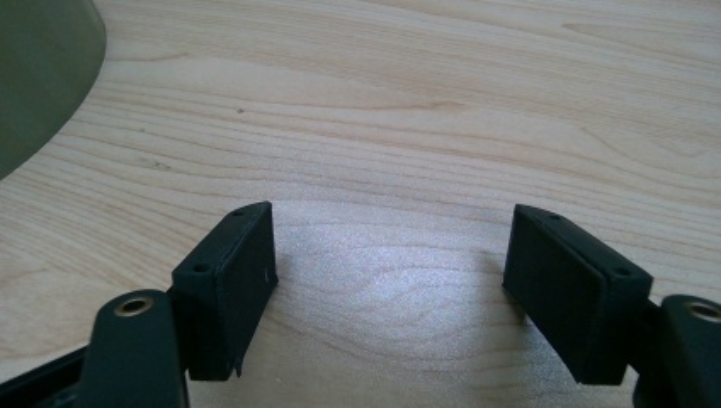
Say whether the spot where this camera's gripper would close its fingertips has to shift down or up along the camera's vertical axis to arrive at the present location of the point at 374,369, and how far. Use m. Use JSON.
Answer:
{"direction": "down", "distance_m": 0.037}

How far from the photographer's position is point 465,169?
128 mm

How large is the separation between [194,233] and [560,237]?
10.1 centimetres

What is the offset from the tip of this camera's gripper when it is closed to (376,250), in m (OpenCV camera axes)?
(-0.004, 0.008, 0.001)

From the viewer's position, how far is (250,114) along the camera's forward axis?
0.457 ft

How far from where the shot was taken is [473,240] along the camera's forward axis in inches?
4.54

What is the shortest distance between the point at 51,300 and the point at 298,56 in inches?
4.72

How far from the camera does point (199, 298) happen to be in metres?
0.063

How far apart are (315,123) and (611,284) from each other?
0.345 feet

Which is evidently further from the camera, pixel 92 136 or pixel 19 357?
pixel 92 136

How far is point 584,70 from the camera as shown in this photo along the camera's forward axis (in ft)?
0.501

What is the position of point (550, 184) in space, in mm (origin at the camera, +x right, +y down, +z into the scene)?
(65, -7, 125)

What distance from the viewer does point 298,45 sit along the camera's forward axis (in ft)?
0.521

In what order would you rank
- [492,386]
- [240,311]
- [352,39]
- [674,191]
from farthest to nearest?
[352,39] > [674,191] > [492,386] > [240,311]

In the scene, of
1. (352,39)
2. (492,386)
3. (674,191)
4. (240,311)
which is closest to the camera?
(240,311)

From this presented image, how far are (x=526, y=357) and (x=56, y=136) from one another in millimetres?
172

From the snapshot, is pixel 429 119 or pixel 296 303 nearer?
pixel 296 303

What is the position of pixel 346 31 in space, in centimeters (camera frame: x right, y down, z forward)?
(-0.6, -7.6, 16.3)

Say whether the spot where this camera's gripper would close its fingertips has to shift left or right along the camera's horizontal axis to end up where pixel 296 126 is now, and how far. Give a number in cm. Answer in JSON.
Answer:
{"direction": "left", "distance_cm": 3.2}

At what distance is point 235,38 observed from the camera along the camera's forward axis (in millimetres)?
161

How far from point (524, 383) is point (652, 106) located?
0.121 metres

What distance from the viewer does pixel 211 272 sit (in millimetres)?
62

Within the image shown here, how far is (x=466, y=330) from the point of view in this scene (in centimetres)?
10.2

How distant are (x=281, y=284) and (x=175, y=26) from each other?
0.132 meters

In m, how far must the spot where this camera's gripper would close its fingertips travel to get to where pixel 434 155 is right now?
0.035

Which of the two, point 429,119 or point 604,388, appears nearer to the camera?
point 604,388

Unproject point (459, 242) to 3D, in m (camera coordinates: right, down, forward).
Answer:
(0.031, 0.012, 0.115)
